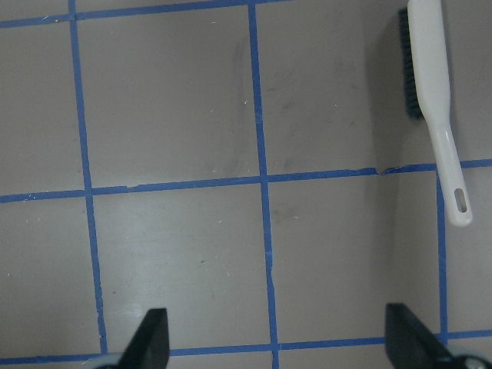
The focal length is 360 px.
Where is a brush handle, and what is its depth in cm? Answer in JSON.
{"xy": [455, 194], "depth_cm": 40.3}
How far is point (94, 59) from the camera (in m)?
0.48
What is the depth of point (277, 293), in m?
0.50
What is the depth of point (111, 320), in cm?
50.8
